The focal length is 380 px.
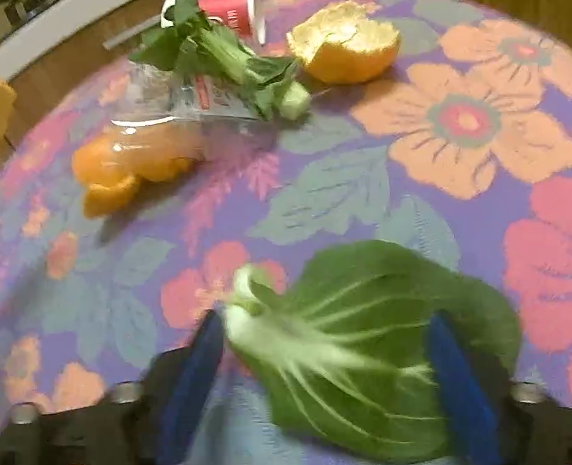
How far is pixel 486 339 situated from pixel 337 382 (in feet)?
0.156

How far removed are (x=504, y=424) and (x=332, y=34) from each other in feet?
0.683

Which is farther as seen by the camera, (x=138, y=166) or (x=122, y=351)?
(x=138, y=166)

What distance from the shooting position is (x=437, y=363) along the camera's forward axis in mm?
97

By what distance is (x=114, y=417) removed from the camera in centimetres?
7.0

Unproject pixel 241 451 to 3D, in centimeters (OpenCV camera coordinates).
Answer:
(-1.7, 7.5, 11.4)

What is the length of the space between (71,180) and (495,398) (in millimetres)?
305

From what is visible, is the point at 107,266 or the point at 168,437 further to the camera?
the point at 107,266

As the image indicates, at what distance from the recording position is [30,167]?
1.067 ft

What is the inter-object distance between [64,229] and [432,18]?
1.036 feet

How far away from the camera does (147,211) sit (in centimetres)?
20.6

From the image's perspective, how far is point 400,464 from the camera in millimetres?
96

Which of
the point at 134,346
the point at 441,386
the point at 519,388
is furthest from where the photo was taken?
the point at 134,346

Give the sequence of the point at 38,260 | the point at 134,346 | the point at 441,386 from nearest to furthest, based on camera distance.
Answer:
1. the point at 441,386
2. the point at 134,346
3. the point at 38,260

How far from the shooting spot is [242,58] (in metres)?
0.195

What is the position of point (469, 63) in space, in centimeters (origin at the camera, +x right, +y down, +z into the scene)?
(11.3, -10.7, 20.1)

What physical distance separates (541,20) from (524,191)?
2.559 feet

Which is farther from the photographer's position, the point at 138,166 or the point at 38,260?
the point at 38,260

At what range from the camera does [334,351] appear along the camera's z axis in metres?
0.107

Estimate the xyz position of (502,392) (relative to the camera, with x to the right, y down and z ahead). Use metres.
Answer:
(0.048, 0.037, 0.070)

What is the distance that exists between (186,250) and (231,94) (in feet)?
0.281

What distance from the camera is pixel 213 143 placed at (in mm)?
201

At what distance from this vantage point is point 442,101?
0.186 m
